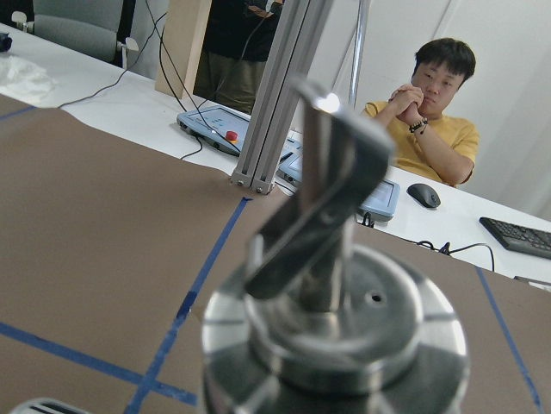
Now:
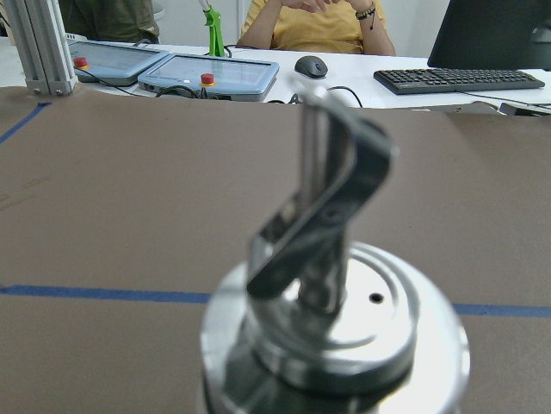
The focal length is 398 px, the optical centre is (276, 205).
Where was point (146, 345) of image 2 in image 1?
out of view
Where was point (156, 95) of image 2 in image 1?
[294, 188]
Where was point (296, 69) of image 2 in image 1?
[411, 193]
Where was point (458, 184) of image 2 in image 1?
out of view
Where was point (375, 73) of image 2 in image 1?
[482, 219]
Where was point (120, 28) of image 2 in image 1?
[240, 94]
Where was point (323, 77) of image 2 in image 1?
[435, 209]
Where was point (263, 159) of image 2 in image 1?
hidden
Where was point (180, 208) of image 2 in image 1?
hidden
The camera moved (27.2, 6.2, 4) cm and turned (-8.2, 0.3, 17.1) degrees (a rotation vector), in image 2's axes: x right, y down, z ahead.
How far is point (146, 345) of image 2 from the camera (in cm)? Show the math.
In image 1: out of view, so can't triangulate
Depth by eye ≈ 27.3 cm
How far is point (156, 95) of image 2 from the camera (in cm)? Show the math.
In image 1: (294, 188)
Lens distortion: small
Without the rotation = (294, 188) rotated by (8.2, -0.3, -17.1) degrees = (278, 127)
Shift in x = 278 − 156 = 122 px
Pixels from centre = 278 − 276 = 2 px
Depth = (focal length × move right − pixels from centre × move ahead) ÷ shift = (398 × 27.2 − 2 × 4) ÷ 122 = (10825.6 − 8) ÷ 122 = 10817.6 ÷ 122 = 88.7 cm
